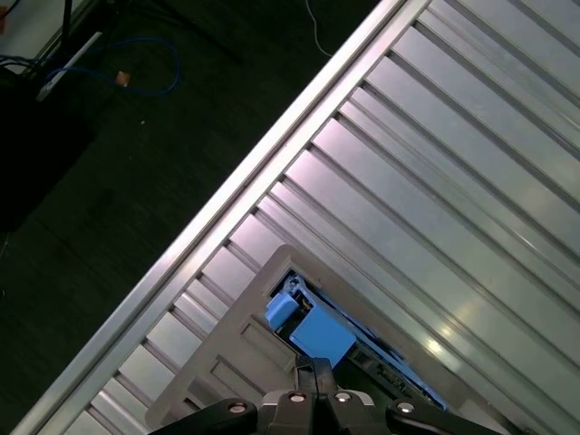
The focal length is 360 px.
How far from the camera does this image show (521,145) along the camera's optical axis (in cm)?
33.7

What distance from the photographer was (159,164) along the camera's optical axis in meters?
1.154

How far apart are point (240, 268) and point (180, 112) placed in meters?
0.973

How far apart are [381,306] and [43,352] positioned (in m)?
1.235

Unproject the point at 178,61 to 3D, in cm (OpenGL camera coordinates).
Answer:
(-36.8, 53.1, -117.6)

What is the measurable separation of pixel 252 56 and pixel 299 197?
0.998m

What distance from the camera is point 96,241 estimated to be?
3.747 feet

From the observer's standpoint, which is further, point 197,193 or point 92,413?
point 197,193

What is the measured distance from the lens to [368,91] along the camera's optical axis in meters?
0.345

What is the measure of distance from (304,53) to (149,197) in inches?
27.24

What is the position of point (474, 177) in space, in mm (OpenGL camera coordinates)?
(174, 42, -337)

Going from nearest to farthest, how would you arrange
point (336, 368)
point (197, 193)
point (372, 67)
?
point (336, 368), point (372, 67), point (197, 193)

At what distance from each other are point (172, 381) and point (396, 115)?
323 mm

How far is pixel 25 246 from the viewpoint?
114.3 centimetres

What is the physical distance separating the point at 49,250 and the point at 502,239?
126.9 centimetres

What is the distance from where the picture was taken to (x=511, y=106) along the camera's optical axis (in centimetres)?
33.9

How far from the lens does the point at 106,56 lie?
46.24 inches

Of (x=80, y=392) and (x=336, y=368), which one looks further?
(x=80, y=392)

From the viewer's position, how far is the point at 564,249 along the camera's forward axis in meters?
0.333

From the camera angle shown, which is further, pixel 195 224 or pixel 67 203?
pixel 67 203

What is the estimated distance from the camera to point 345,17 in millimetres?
1187

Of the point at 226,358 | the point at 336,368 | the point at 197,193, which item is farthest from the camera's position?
the point at 197,193

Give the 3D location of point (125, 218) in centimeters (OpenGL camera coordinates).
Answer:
(-52.9, 1.0, -114.5)
